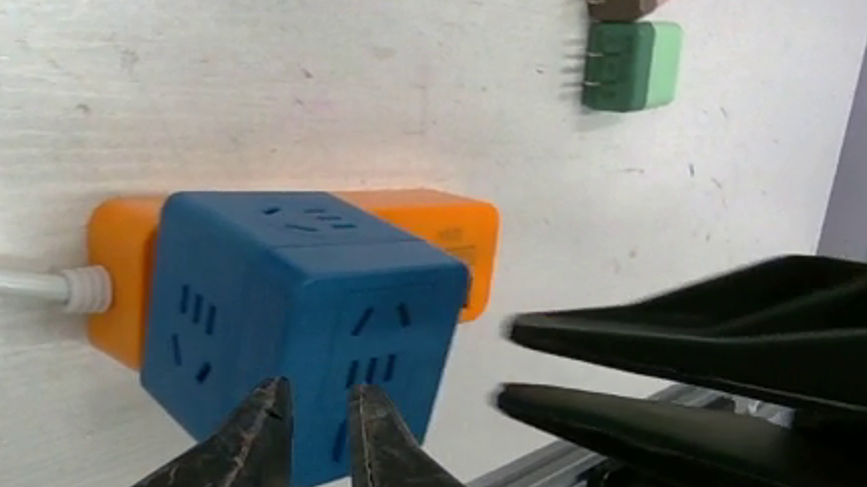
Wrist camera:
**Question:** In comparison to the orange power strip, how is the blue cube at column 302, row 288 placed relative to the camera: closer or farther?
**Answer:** closer

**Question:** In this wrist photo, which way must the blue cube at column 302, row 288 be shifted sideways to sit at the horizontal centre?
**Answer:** right

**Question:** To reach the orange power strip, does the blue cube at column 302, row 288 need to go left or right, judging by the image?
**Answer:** right

